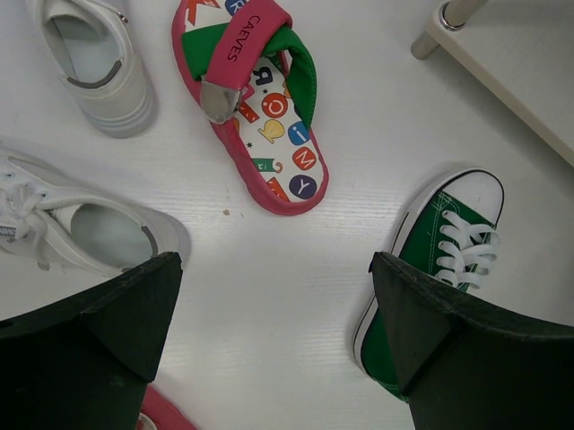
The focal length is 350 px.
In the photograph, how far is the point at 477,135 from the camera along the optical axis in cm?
42.2

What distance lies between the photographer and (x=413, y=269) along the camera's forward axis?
0.387ft

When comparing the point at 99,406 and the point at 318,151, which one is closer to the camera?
the point at 99,406

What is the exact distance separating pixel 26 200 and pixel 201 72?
182mm

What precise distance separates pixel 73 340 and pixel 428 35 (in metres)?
0.43

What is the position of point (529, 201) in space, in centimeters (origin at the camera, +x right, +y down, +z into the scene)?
(29.6, -2.3, 42.9)

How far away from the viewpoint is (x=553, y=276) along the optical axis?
1.408ft

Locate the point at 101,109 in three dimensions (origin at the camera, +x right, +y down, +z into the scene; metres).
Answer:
(-0.165, -0.097, 0.305)

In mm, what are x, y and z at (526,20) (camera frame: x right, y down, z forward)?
(250, -211, 366)

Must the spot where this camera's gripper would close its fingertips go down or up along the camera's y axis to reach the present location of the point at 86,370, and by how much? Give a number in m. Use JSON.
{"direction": "down", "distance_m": 0.020}

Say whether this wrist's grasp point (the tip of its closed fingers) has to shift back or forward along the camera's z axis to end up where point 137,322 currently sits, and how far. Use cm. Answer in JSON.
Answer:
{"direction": "back", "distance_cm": 4.0}

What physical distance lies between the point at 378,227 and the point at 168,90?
0.888 ft

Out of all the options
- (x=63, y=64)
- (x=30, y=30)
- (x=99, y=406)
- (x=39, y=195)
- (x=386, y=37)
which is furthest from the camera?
(x=386, y=37)

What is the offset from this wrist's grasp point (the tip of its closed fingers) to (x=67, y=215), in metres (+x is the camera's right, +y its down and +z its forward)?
(-0.170, -0.020, 0.126)

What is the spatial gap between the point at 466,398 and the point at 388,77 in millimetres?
399

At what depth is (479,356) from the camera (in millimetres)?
67

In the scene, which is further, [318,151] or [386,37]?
[386,37]

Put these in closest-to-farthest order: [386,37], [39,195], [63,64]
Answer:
[39,195]
[63,64]
[386,37]

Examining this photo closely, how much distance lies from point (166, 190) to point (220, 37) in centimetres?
15.8

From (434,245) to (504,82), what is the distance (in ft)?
0.60

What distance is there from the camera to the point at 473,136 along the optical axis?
42.1 cm

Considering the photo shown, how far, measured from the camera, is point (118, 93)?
0.30 metres

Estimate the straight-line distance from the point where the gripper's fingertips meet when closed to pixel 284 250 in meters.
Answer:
0.23

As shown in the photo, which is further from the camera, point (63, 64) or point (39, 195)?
point (63, 64)

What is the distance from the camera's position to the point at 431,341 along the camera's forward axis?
0.09 meters

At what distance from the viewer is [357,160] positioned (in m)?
0.40

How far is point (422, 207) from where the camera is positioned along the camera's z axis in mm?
379
